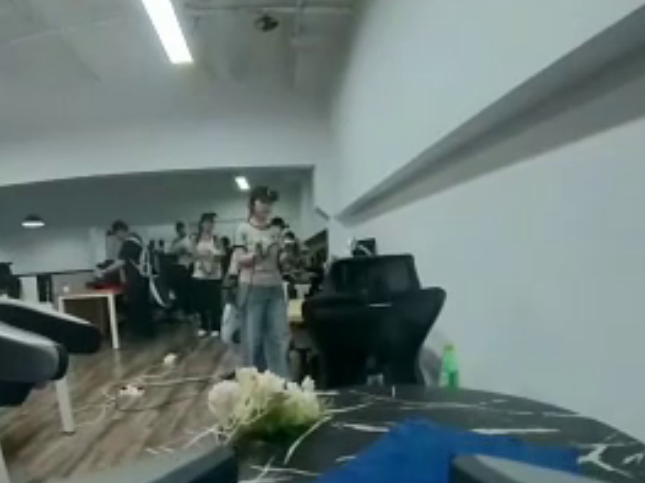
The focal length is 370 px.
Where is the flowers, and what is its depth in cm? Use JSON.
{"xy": [261, 400], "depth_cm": 57.5}
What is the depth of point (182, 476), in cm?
7.4
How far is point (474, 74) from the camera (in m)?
1.150
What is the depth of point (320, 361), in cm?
144.1
